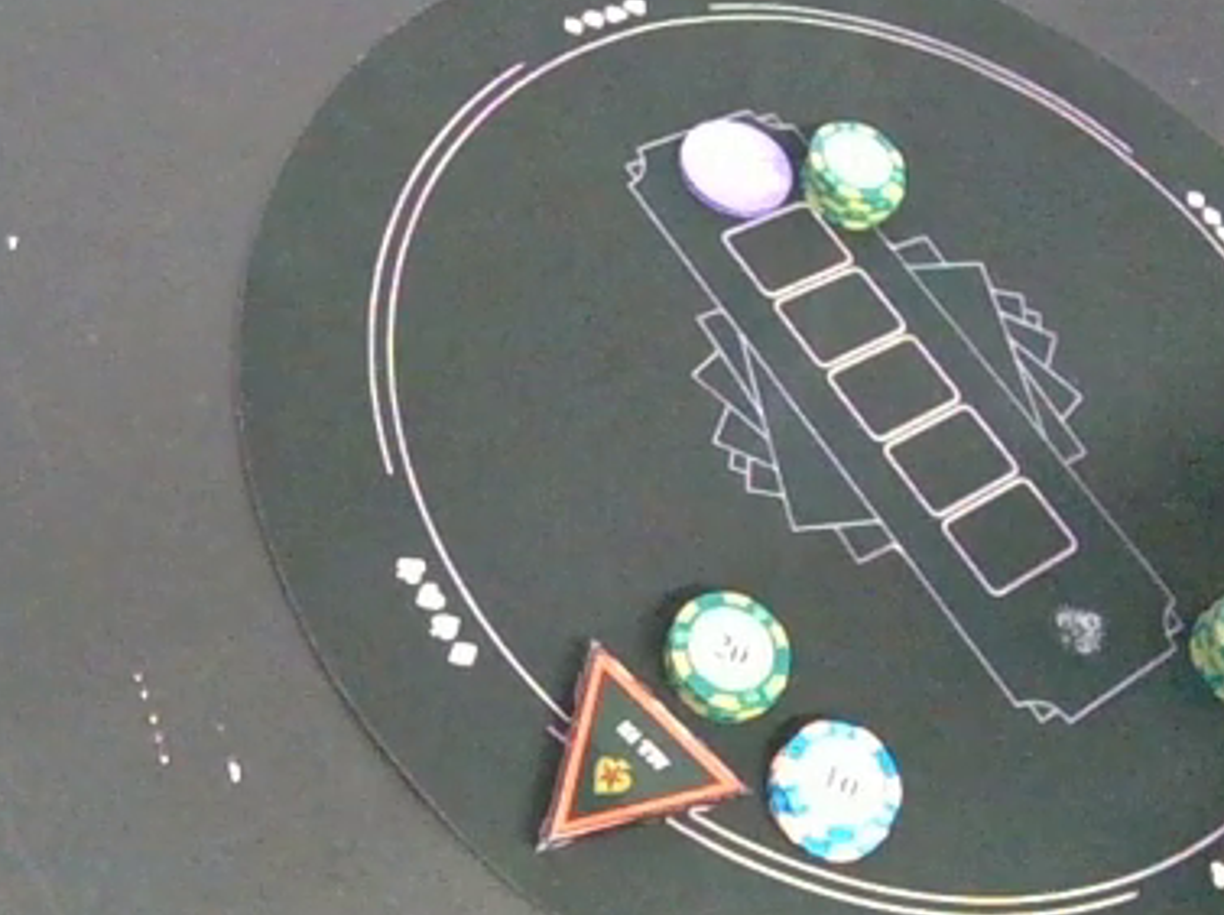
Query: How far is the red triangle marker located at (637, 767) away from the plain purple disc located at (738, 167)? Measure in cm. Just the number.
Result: 25.8
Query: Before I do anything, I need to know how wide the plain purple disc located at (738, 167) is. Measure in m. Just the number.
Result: 0.048
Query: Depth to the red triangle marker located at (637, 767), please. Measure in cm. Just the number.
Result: 39.0
